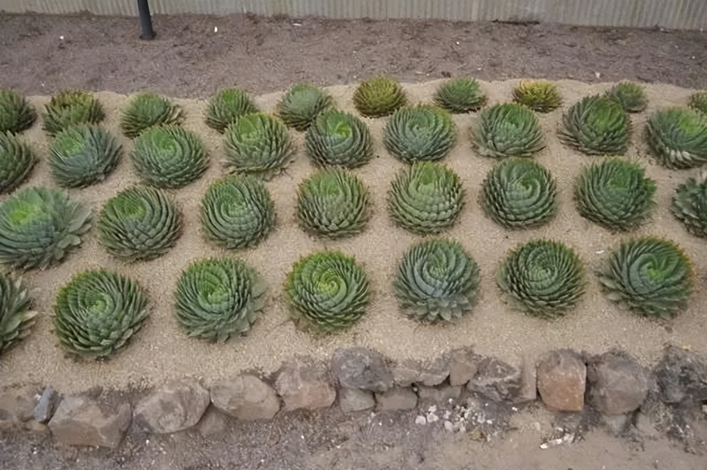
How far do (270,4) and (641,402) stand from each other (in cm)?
439

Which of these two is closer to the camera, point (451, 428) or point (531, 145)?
point (451, 428)

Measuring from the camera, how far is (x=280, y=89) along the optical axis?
4.78 m

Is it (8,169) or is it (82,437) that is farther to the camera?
(8,169)

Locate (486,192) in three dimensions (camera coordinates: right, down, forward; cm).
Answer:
(71, -23, 338)

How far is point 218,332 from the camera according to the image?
297cm

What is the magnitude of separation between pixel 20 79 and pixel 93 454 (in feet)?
11.0

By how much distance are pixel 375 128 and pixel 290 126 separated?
52cm

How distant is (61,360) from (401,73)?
320 cm

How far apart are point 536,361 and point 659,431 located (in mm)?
673

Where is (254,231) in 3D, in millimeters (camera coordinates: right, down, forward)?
(-507, -16, 3242)

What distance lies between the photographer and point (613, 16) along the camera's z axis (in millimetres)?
5398

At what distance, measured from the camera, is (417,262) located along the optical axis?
304 centimetres

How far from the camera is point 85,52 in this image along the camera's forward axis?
17.4ft

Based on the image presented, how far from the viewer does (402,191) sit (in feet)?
10.9

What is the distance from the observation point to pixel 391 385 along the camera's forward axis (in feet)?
9.83

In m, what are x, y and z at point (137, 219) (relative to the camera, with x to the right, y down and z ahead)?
(-1.09, -0.08, 3.19)

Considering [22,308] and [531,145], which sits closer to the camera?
[22,308]

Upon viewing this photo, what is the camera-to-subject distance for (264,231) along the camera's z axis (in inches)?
130

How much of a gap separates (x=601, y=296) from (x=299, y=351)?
1.50m

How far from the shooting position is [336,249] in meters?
3.27
